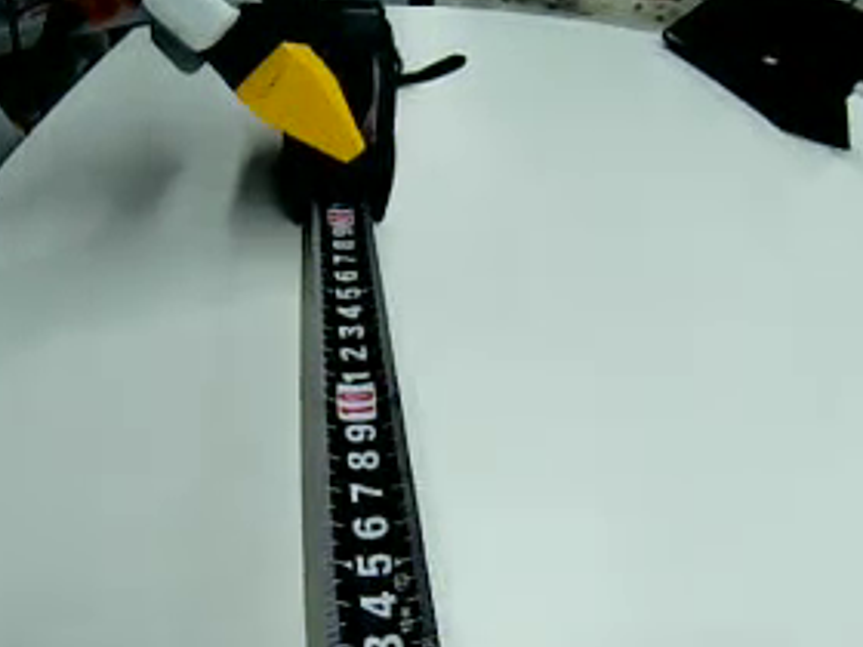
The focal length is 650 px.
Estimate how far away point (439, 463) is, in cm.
18.1
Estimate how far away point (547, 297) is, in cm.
23.5
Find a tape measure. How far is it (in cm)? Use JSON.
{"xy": [368, 559], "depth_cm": 14.4}
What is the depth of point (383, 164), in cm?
24.4
